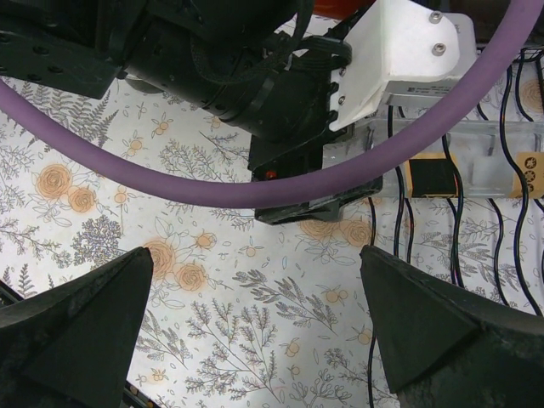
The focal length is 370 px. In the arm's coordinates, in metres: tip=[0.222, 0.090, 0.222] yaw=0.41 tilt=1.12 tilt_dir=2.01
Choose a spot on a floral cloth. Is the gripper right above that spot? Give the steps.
Floral cloth: at (255, 335)
Where the gripper would land: (275, 279)
Gap right in the picture ≈ -0.020 m
Gap up in the picture ≈ -0.052 m
Picture right, in the arm's axes = (cos(yaw), sin(yaw)) = (cos(0.41), sin(0.41)) = (0.917, 0.399)
Picture up, in the arm's axes = (-sin(yaw), cos(yaw)) = (-0.399, 0.917)
Move = gap right × picture right + gap up × picture up = -0.020 × (0.917, 0.399) + (-0.052) × (-0.399, 0.917) = (0.002, -0.056) m
Target = tip + move = (0.222, 0.090) + (0.002, -0.056) = (0.224, 0.034) m
Length of the move = √(0.002² + (-0.056)²) = 0.056 m
Lined up (within 0.02 m)? 0.056 ≥ 0.02, so no
